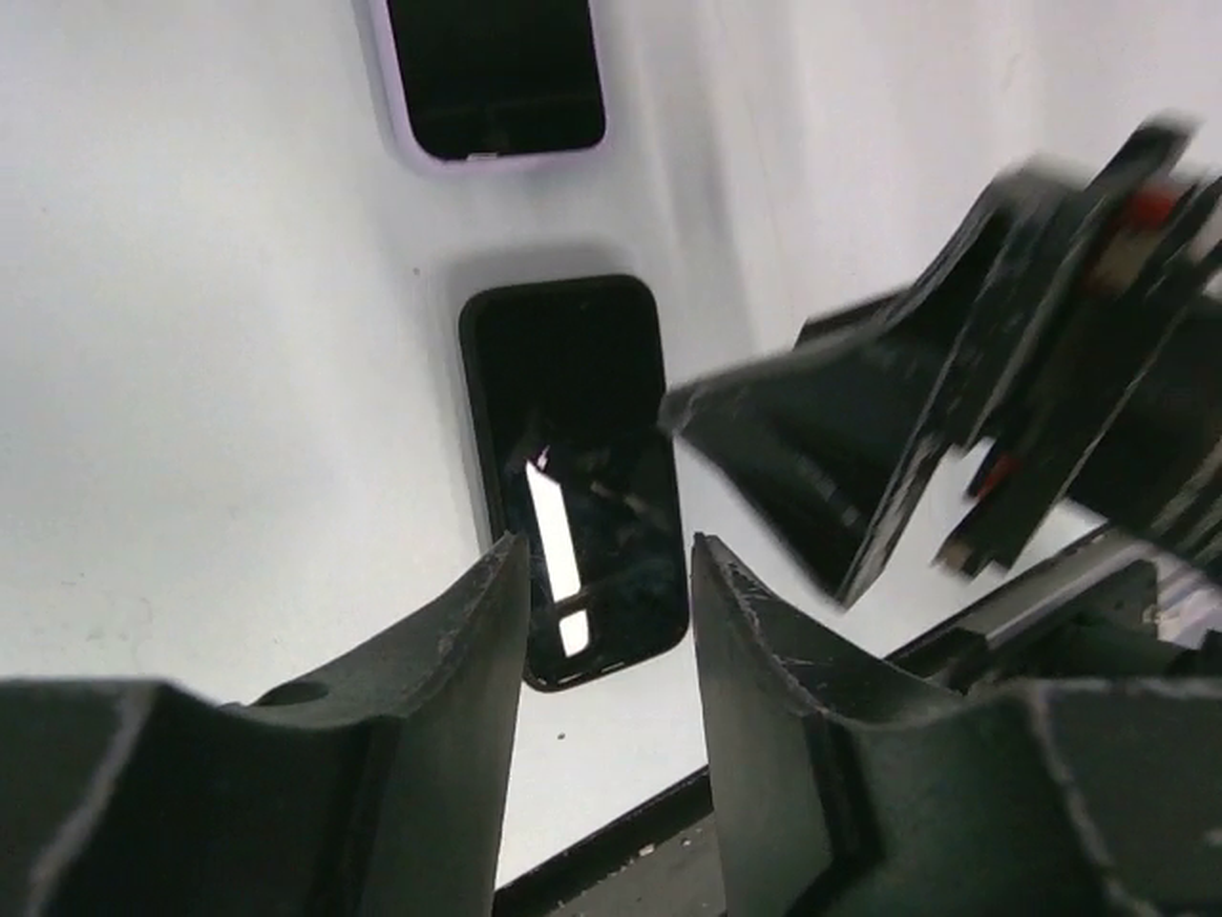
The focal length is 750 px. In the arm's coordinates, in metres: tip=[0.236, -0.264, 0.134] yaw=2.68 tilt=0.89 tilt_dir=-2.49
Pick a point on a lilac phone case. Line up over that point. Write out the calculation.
Lilac phone case: pixel (388, 48)
Going straight down, the gripper lands at: (436, 468)
Gap right in the image ≈ -0.015 m
Gap up in the image ≈ 0.131 m
Image right, in the arm's axes = (cos(yaw), sin(yaw)) = (cos(2.68), sin(2.68)) = (-0.895, 0.445)
Image up, in the arm's axes = (-sin(yaw), cos(yaw)) = (-0.445, -0.895)
Move = gap right * image right + gap up * image up = -0.015 * (-0.895, 0.445) + 0.131 * (-0.445, -0.895) = (-0.045, -0.124) m
Goal = tip + move = (0.236, -0.264) + (-0.045, -0.124) = (0.191, -0.388) m
Distance to move = sqrt((-0.045)^2 + (-0.124)^2) = 0.132 m
Already lined up (within 0.02 m)? 0.132 >= 0.02, so no
